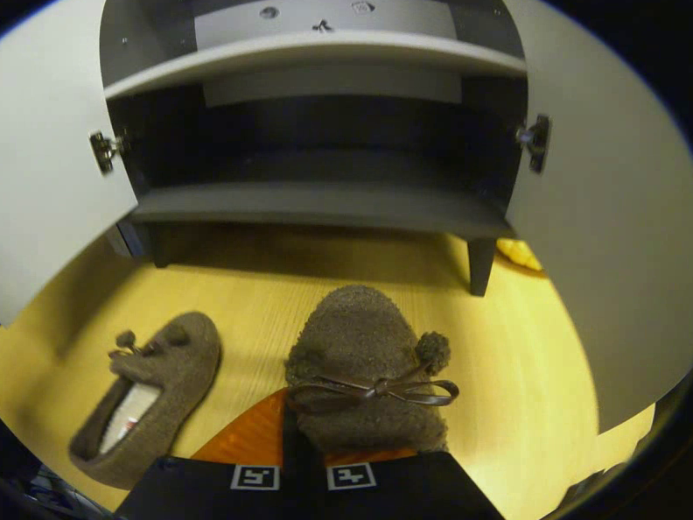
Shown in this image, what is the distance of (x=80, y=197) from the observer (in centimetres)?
19.6

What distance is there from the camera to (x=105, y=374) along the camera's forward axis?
0.683ft

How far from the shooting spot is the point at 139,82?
0.576 feet

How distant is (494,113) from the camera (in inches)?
10.46

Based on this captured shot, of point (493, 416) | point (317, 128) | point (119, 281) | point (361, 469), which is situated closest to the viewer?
point (361, 469)

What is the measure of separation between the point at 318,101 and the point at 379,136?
14.2 centimetres

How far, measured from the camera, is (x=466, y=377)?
23.9 cm

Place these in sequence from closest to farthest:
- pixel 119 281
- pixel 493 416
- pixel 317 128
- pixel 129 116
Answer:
1. pixel 493 416
2. pixel 129 116
3. pixel 119 281
4. pixel 317 128

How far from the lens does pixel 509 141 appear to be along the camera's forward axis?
24.0 centimetres

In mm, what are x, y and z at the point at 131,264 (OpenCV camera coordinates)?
(-374, 6, 385)

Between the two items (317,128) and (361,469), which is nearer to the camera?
(361,469)

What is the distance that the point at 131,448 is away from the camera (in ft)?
0.350

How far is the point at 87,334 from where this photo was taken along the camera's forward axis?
249 millimetres

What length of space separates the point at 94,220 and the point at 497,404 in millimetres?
487

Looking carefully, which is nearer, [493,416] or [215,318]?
[493,416]

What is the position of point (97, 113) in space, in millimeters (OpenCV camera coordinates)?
(-284, -211, 185)

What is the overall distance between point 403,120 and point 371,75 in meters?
0.118

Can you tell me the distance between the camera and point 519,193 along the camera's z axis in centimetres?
23.7

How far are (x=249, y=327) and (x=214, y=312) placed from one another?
0.190 feet

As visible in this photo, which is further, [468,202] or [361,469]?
[468,202]

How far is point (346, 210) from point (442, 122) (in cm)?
36.6

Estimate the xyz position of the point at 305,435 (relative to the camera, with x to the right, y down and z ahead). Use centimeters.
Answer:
(-1.3, 8.2, 9.3)

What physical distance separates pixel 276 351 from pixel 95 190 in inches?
11.85
